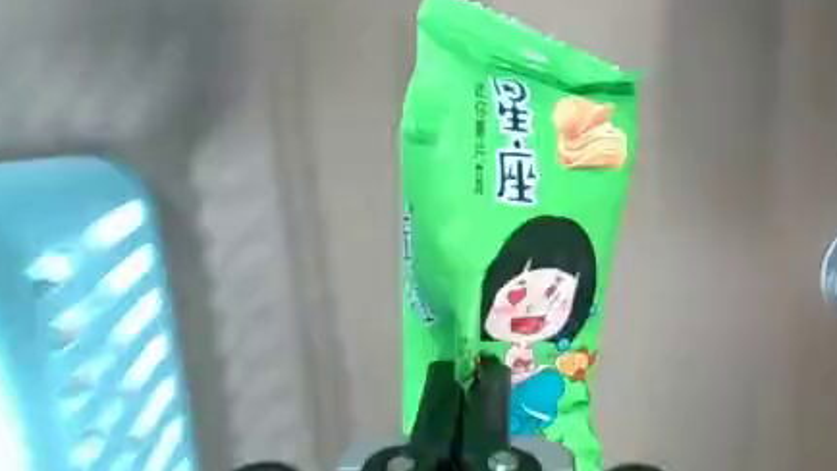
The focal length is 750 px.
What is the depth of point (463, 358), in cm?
14.4
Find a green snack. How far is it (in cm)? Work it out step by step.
Location: (512, 228)
Edge pixels: (402, 221), (616, 245)
Size in pixels = √((616 - 402)² + (245 - 221)²) = 215 px
Actual size ≈ 4.5 cm
Distance = focal length · actual size / size in pixels = 750 · 4.5 / 215 = 15.7 cm
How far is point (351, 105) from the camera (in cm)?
33.4
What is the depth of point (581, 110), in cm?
15.1
